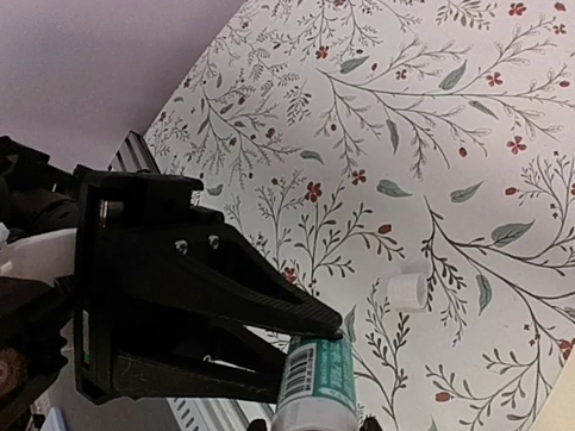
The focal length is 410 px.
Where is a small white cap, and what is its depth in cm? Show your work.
Position in the image: (406, 292)
Endpoints: (388, 291), (425, 291)
Apparent size = 425 - 388 = 37 px
Actual size: about 2.5 cm
Distance = focal length * actual size / apparent size = 410 * 2.5 / 37 = 27.7 cm
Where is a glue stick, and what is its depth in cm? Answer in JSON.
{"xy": [316, 417], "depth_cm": 8.6}
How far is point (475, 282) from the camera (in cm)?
25.8
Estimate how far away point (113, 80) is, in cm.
56.7
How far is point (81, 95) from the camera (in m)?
0.552
